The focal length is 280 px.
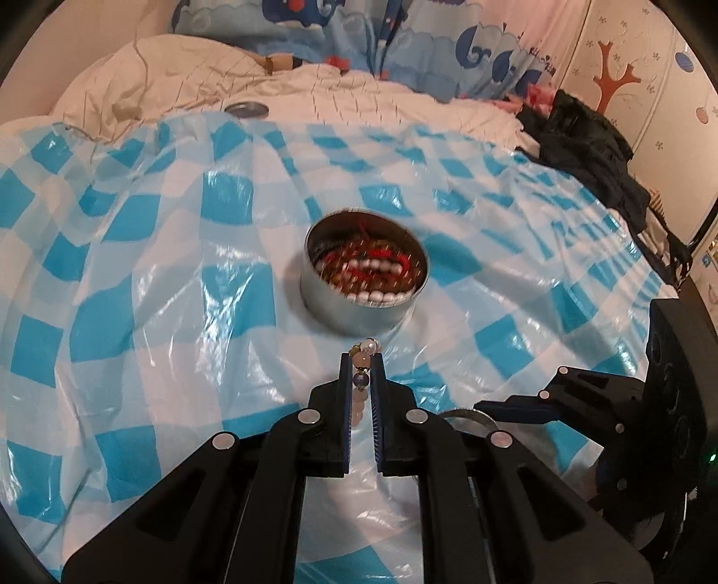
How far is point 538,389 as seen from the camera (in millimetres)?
202

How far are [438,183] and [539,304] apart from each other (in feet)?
0.754

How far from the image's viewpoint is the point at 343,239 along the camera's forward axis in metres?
0.246

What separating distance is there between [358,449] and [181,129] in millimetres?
410

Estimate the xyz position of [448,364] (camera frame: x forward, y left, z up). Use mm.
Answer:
(206, -72, -56)

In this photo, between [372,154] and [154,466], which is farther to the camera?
[372,154]

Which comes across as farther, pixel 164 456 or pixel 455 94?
pixel 455 94

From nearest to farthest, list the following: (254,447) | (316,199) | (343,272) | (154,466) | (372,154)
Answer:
(254,447) < (154,466) < (343,272) < (316,199) < (372,154)

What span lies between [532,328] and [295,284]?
0.238 meters

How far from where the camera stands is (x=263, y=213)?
0.248m

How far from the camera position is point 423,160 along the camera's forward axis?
406 mm

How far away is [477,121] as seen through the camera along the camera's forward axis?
717 millimetres

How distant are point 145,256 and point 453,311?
9.97 inches

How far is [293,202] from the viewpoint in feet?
0.860

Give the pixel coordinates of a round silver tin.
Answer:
[359, 292]

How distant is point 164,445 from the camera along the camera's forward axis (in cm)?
12.7

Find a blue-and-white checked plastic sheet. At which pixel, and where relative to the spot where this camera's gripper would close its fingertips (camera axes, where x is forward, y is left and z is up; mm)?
(134, 279), offset (9, 147, 44)

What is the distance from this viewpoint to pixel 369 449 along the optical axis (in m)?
0.159

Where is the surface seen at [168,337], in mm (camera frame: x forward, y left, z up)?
(152, 125, -29)
